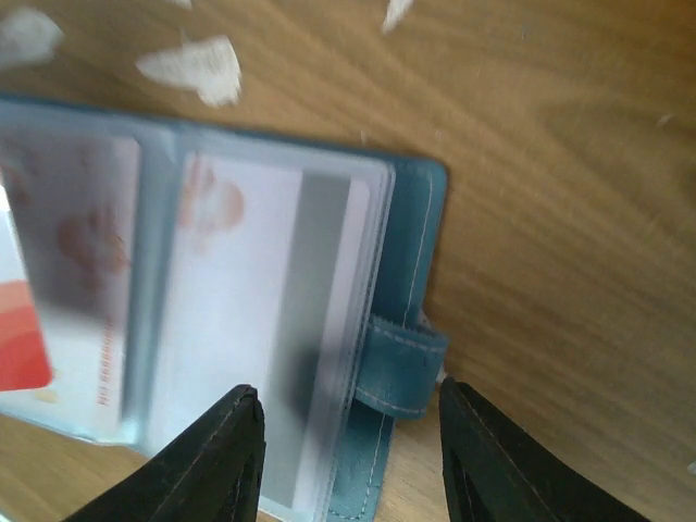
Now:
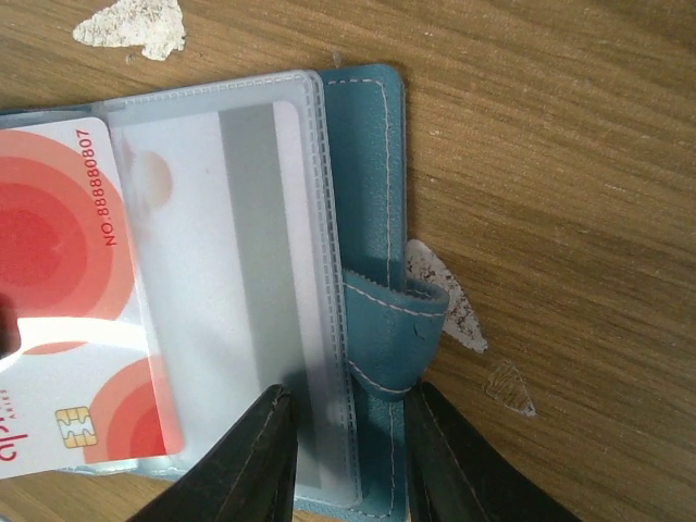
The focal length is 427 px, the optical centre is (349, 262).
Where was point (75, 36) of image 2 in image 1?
[137, 65]
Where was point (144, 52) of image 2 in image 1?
[198, 94]
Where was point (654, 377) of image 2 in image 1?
[564, 416]
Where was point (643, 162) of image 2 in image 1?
[576, 259]
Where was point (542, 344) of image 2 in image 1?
[488, 381]
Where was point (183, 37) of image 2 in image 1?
[237, 91]
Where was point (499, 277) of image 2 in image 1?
[463, 327]
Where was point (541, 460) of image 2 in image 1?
hidden
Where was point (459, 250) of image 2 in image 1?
[436, 301]
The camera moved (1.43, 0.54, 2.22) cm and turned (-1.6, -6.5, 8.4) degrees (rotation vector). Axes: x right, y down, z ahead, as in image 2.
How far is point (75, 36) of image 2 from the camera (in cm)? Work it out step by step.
Same point in image 1: (137, 65)
Lens distortion: small
Corrected for the turn = (137, 65) rotated by (1.6, 6.5, -8.4) degrees = (166, 89)
Disparity in x = 166 - 75 = 91 px
Pixels from centre = 166 - 349 = -183 px
Depth = (focal length · move right - pixels from centre · move ahead) / disparity = (427 · 1.43 - (-183) · 2.22) / 91 = (610.61 - (-406.26)) / 91 = 1016.87 / 91 = 11.2 cm
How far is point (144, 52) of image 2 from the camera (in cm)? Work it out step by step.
Same point in image 1: (198, 94)
Lens distortion: small
Corrected for the turn = (198, 94) rotated by (1.6, 6.5, -8.4) degrees = (226, 106)
Disparity in x = 226 - 144 = 82 px
Pixels from centre = 226 - 349 = -123 px
Depth = (focal length · move right - pixels from centre · move ahead) / disparity = (427 · 1.43 - (-123) · 2.22) / 82 = (610.61 - (-273.06)) / 82 = 883.67 / 82 = 10.8 cm
